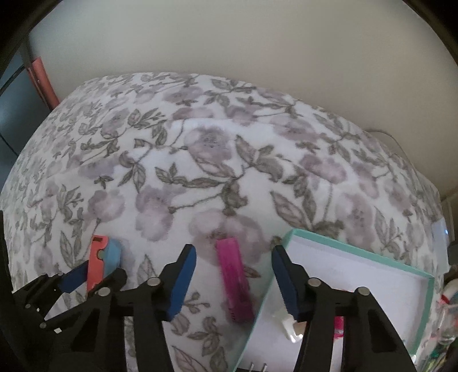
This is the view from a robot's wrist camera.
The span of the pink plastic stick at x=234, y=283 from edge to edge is 2.2 cm.
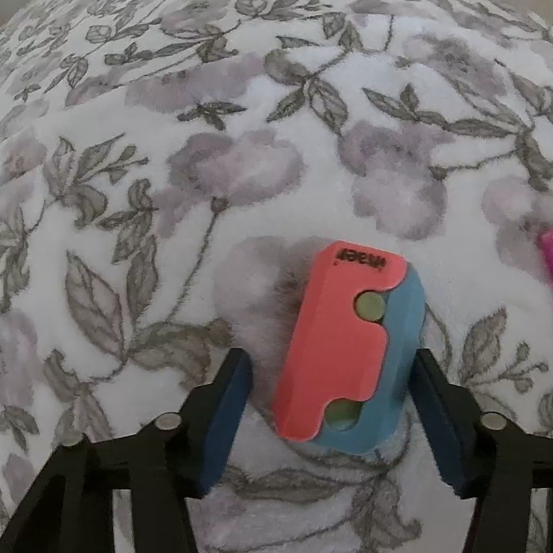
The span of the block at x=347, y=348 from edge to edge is 4.2 cm.
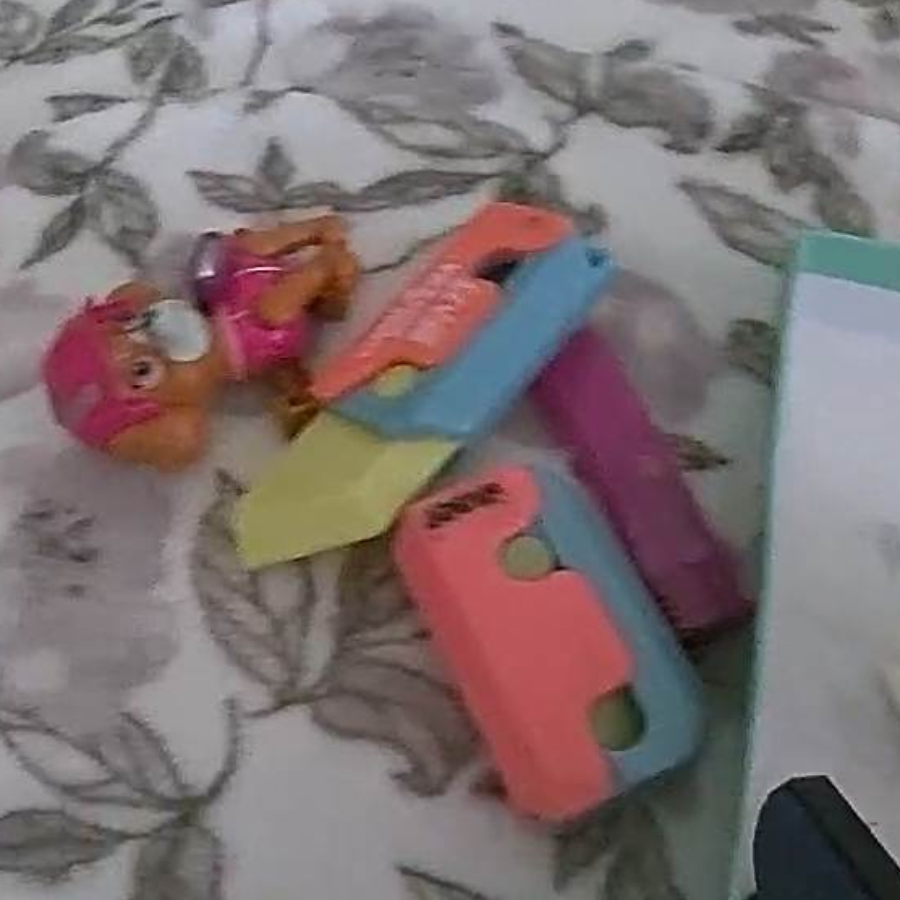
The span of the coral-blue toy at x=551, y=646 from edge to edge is 4.2 cm.
